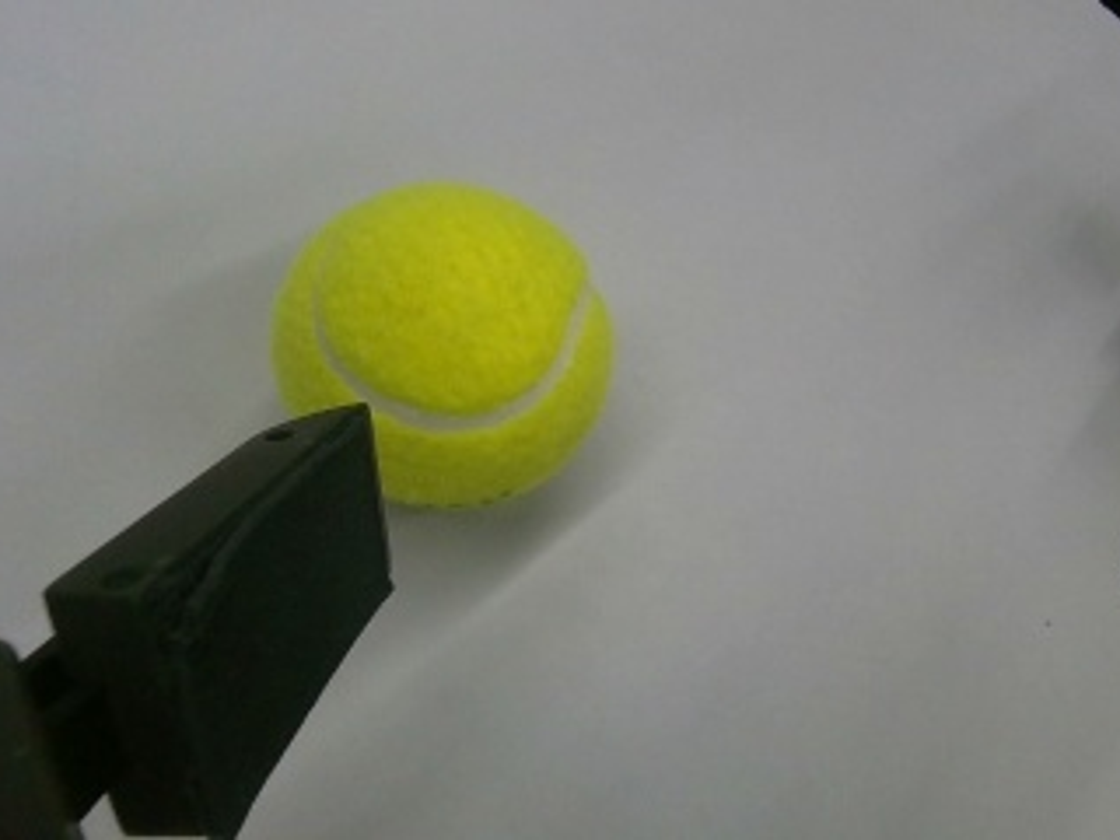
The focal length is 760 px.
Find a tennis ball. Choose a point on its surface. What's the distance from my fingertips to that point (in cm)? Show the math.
Where the fingertips would meet: at (744, 463), depth ≈ 11.2 cm
Tennis ball: at (442, 316), depth ≈ 12.7 cm
Forward = object depth - fingertip depth = 12.7 - 11.2 = 1.5 cm
Right of the fingertips ≈ -4.9 cm
Down from the fingertips ≈ -2.4 cm
Straight-line distance = √(forward² + right² + down²) = √(1.5² + (-4.9)² + (-2.4)²) = 5.7 cm
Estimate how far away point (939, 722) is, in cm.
19.4
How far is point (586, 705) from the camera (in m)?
0.168
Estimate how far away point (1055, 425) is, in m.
0.257
